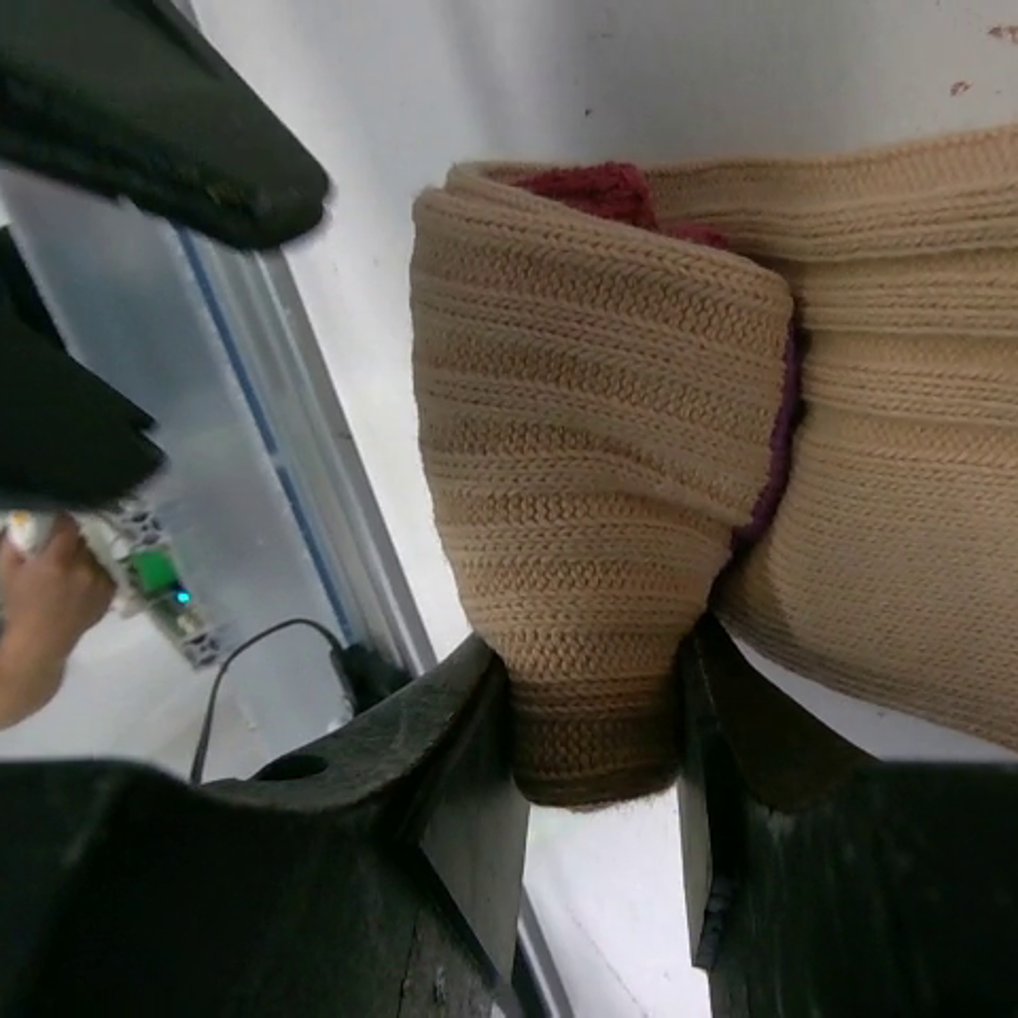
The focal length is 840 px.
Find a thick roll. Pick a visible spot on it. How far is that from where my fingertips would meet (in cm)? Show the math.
Where the fingertips would meet: at (606, 608), depth ≈ 14.9 cm
Thick roll: at (577, 404), depth ≈ 10.3 cm
Forward = object depth - fingertip depth = 10.3 - 14.9 = -4.6 cm
Right of the fingertips ≈ -0.2 cm
Down from the fingertips ≈ -3.1 cm
Total distance = √(forward² + right² + down²) = √((-4.6)² + (-0.2)² + (-3.1)²) = 5.6 cm
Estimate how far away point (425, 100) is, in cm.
16.0
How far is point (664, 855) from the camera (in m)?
0.216
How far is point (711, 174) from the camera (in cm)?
11.1
